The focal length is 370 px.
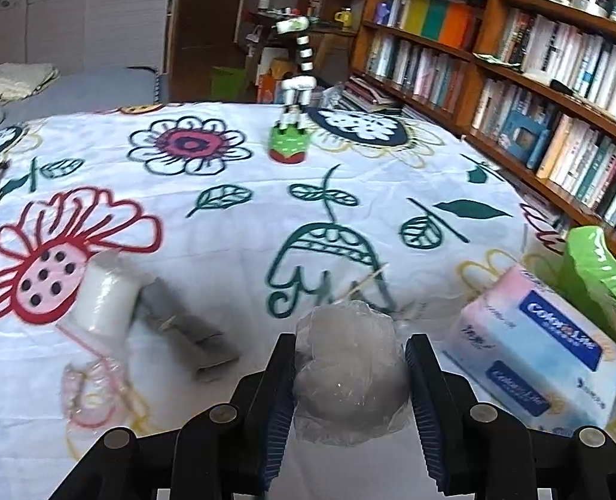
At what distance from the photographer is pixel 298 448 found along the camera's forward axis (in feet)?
0.58

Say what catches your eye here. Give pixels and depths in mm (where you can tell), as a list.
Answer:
- crumpled clear plastic bag [348, 365]
- full bookshelf [564, 79]: 777 mm
- wrapped white roll [106, 300]: 187 mm
- grey cloth [187, 330]: 199 mm
- blue-and-pink tissue pack [540, 359]: 181 mm
- thin pinkish plastic wrap [91, 389]: 178 mm

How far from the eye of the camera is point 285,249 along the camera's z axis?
0.970 ft

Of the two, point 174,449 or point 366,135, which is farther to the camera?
point 366,135

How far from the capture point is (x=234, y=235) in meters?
0.30

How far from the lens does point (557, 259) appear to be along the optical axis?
34.6cm

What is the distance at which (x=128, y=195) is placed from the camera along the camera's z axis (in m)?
0.32

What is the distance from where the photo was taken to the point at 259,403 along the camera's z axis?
0.285 feet

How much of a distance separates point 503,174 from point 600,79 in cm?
45.7

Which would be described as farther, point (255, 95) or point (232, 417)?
point (255, 95)

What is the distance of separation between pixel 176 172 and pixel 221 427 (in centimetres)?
32.6

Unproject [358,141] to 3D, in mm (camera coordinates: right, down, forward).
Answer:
(66, -146, 479)

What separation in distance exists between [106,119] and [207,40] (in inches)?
181.40

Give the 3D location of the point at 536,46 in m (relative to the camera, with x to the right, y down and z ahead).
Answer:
(0.670, -0.627, 0.831)

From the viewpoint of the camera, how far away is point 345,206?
35.3 centimetres

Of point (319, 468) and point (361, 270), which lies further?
point (361, 270)

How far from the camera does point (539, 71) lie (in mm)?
836

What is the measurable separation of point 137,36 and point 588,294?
3.64 m
